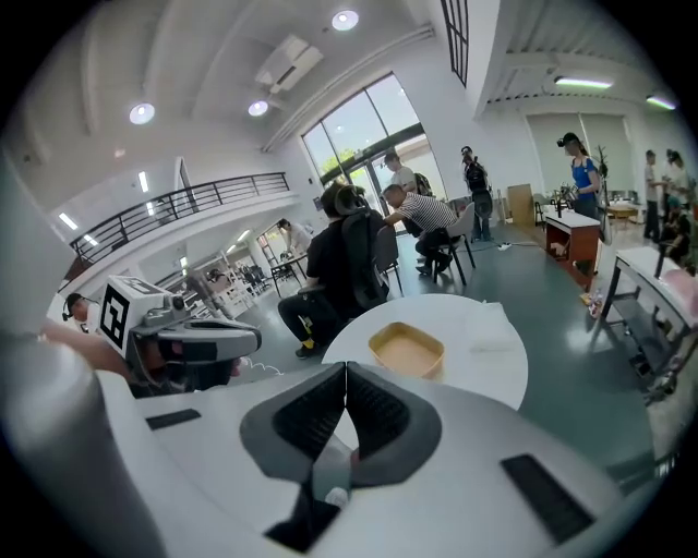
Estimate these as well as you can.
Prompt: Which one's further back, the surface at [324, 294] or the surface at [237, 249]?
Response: surface at [237, 249]

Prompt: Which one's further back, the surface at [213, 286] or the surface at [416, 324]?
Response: surface at [213, 286]

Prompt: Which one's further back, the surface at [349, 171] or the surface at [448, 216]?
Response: surface at [349, 171]

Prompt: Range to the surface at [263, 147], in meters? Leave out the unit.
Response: 4.44

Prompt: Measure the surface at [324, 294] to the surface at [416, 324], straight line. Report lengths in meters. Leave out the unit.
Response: 0.72

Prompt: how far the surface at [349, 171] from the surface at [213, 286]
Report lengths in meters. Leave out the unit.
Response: 4.87

